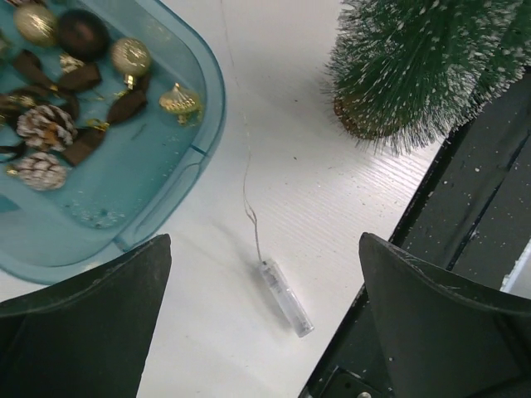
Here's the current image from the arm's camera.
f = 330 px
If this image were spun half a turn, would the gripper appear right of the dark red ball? no
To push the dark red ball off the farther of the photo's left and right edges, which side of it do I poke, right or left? left
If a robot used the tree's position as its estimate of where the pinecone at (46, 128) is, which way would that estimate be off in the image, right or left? right
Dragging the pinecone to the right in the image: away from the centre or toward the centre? toward the centre
